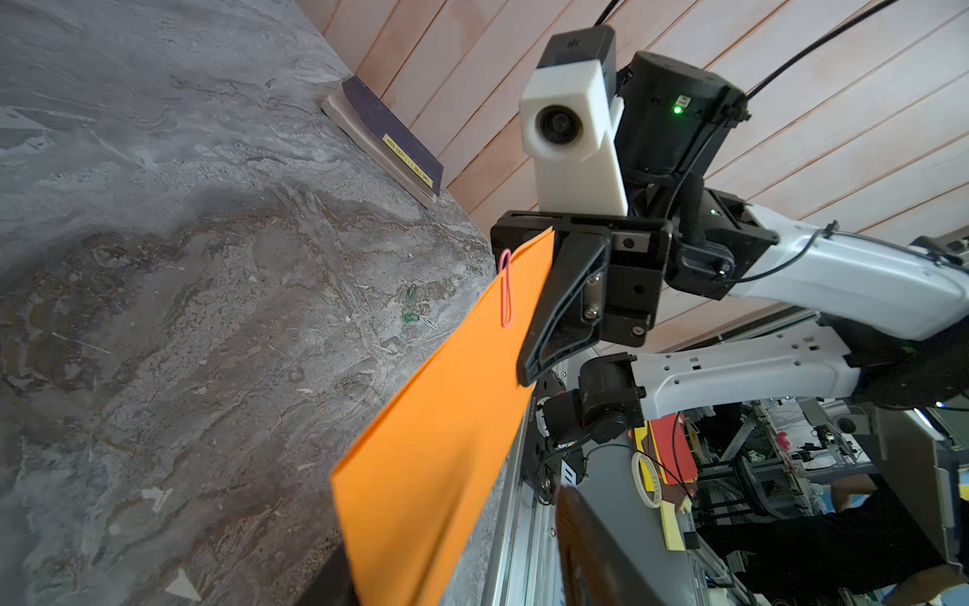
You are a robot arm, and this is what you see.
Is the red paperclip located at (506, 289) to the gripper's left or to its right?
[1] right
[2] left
1
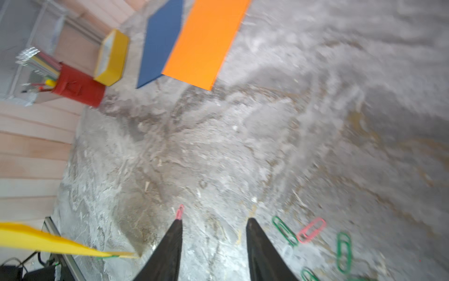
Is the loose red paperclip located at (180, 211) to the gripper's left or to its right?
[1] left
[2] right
1
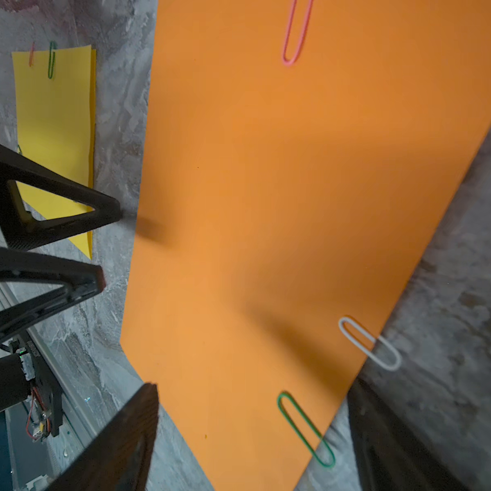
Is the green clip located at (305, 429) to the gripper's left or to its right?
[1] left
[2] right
2
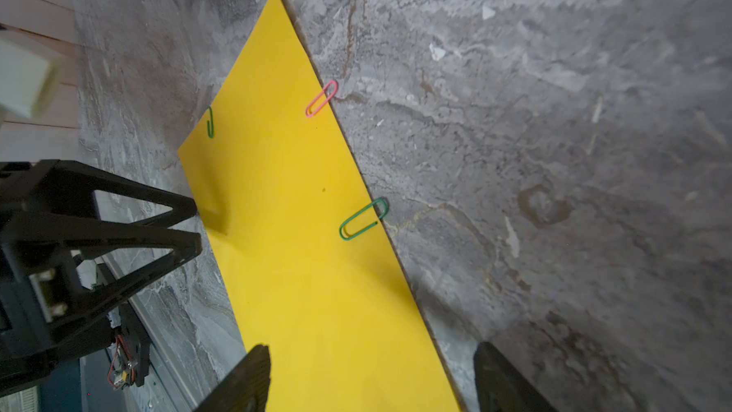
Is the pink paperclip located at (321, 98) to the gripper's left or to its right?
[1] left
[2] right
1
